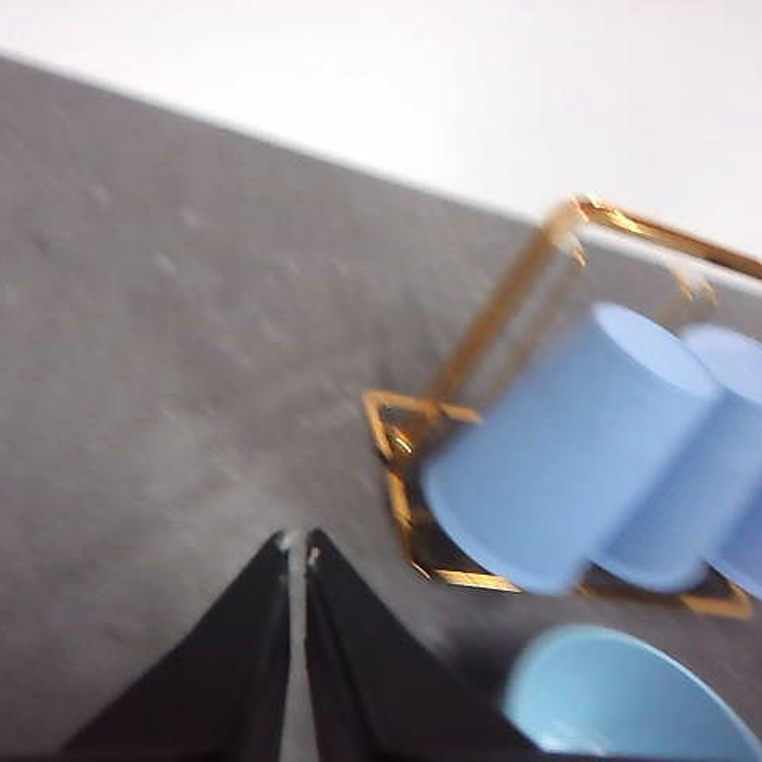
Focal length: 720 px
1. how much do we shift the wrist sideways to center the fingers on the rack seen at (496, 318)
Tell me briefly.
For the rack seen at (496, 318): 9.2cm right.
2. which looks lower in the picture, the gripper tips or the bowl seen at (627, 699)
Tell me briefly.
The bowl seen at (627, 699) is lower in the picture.
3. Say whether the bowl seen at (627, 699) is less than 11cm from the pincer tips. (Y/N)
N.
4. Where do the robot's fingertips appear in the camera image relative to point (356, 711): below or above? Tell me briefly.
The robot's fingertips appear above point (356, 711) in the camera image.
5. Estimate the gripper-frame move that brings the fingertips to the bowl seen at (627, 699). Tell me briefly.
Shift 13.5cm right, 15.6cm down and 12.9cm forward.
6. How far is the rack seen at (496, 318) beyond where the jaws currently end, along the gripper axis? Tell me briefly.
Around 22.3cm to go.
